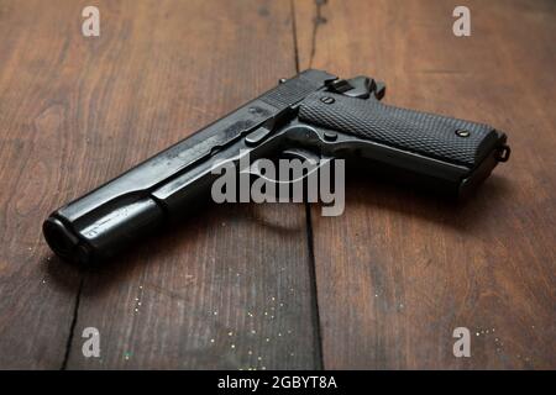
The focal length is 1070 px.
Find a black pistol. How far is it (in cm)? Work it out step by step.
Pixel: (266, 136)
Opposite edges: (43, 225), (499, 132)
Size in pixels = sqrt((499 - 43)^2 + (225 - 132)^2) = 465 px
True size: about 22.3 cm
Depth = focal length * true size / size in pixels = 1070 * 22.3 / 465 = 51.3 cm
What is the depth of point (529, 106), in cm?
59.8
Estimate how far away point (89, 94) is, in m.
0.59
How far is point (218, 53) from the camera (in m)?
0.64
